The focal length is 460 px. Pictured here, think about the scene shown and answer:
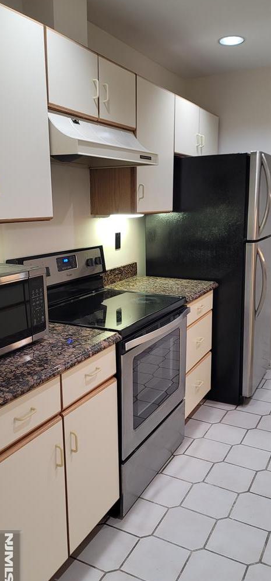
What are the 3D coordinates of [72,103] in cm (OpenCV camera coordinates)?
(-27, -80, 197)

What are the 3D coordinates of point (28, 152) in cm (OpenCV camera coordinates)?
(-41, -52, 173)

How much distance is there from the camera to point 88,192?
2.63 meters

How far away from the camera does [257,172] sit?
2863 mm

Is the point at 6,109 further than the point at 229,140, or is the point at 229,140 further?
the point at 229,140

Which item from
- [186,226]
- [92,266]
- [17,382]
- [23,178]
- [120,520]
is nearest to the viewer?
[17,382]

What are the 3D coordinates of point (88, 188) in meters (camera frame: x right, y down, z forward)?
(-0.27, -0.59, 2.62)

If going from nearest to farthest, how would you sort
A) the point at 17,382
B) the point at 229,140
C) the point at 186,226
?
1. the point at 17,382
2. the point at 186,226
3. the point at 229,140

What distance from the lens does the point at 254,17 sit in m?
2.58

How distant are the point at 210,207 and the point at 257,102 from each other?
4.02 ft

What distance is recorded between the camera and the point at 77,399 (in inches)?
65.9

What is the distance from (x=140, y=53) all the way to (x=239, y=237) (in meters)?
1.44

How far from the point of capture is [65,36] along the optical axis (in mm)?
1896

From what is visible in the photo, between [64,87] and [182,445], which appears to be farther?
[182,445]

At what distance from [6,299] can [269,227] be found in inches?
90.1

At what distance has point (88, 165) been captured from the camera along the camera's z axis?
101 inches

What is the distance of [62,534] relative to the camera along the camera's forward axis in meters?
1.62

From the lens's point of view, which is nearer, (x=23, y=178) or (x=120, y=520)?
(x=23, y=178)

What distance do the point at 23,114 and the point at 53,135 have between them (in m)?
0.16

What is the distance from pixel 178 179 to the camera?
312cm

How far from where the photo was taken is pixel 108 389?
72.9 inches

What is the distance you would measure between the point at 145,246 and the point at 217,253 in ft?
1.90

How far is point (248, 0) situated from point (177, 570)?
2.68 m
